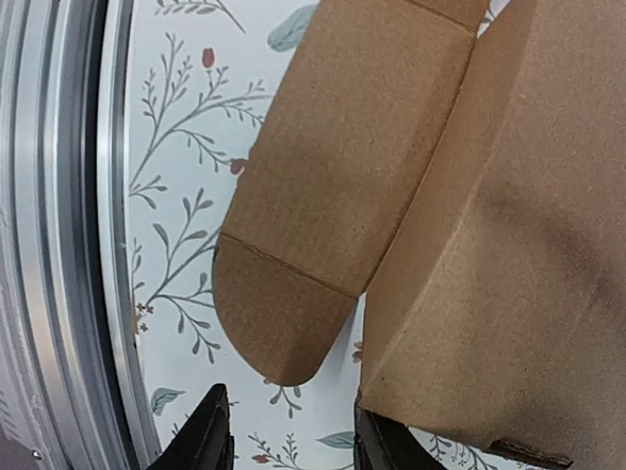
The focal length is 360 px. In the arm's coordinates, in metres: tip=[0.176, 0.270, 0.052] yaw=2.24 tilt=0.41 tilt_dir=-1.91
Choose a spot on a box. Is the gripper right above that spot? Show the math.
Box: pixel (494, 334)
Spot straight below the gripper: (310, 350)
Gap right in the image ≈ 0.046 m
Gap up in the image ≈ 0.031 m
Image right, in the arm's axes = (cos(yaw), sin(yaw)) = (cos(2.24), sin(2.24)) = (-0.620, 0.784)
Image up, in the arm's axes = (-sin(yaw), cos(yaw)) = (-0.784, -0.620)
Move = gap right × image right + gap up × image up = 0.046 × (-0.620, 0.784) + 0.031 × (-0.784, -0.620) = (-0.053, 0.017) m
Goal = tip + move = (0.176, 0.270) + (-0.053, 0.017) = (0.123, 0.287) m
Length of the move = √((-0.053)² + 0.017²) = 0.056 m
Lined up (within 0.02 m)? 0.056 ≥ 0.02, so no
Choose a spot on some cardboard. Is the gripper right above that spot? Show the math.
Cardboard: pixel (341, 156)
Spot straight below the gripper: (310, 350)
Gap right in the image ≈ 0.011 m
Gap up in the image ≈ 0.068 m
Image right, in the arm's axes = (cos(yaw), sin(yaw)) = (cos(2.24), sin(2.24)) = (-0.620, 0.784)
Image up, in the arm's axes = (-sin(yaw), cos(yaw)) = (-0.784, -0.620)
Move = gap right × image right + gap up × image up = 0.011 × (-0.620, 0.784) + 0.068 × (-0.784, -0.620) = (-0.060, -0.034) m
Goal = tip + move = (0.176, 0.270) + (-0.060, -0.034) = (0.116, 0.236) m
Length of the move = √((-0.060)² + (-0.034)²) = 0.069 m
Lined up (within 0.02 m)? 0.069 ≥ 0.02, so no
